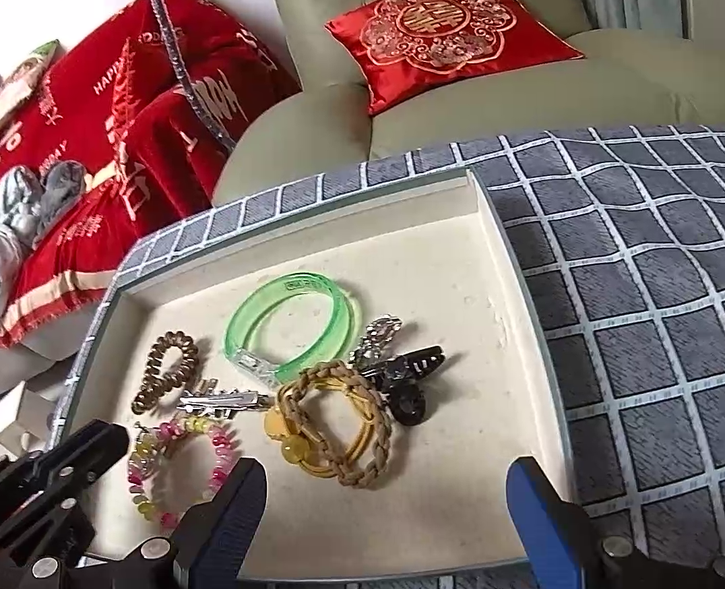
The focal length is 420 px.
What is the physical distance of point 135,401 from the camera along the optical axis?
231 millimetres

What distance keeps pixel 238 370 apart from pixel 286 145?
46.4 centimetres

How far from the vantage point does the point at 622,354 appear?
6.38 inches

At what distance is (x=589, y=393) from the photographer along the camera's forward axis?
6.16 inches

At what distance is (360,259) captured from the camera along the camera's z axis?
10.22 inches

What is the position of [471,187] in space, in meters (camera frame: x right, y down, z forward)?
(0.065, -0.067, 0.241)

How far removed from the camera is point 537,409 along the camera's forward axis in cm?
15.6

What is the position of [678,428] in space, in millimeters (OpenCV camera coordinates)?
(133, 51, 130)

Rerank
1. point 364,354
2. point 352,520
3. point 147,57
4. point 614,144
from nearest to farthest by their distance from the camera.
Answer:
point 352,520 < point 364,354 < point 614,144 < point 147,57

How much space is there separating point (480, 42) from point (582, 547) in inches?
31.09

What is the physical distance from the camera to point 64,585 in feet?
0.18

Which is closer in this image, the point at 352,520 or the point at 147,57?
the point at 352,520

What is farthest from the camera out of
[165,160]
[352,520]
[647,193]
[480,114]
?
[165,160]

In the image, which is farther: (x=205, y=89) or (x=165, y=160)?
(x=205, y=89)

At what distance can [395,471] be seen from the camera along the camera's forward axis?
0.16 metres

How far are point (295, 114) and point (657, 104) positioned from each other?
23.21 inches

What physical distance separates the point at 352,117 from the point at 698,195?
1.909ft

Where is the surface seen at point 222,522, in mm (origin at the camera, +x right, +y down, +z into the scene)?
(-33, 51, 81)

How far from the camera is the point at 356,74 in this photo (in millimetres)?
876

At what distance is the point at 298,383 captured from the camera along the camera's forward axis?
7.63 inches

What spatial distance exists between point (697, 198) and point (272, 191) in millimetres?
345

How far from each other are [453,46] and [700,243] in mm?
627

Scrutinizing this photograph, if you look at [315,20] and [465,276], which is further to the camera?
[315,20]
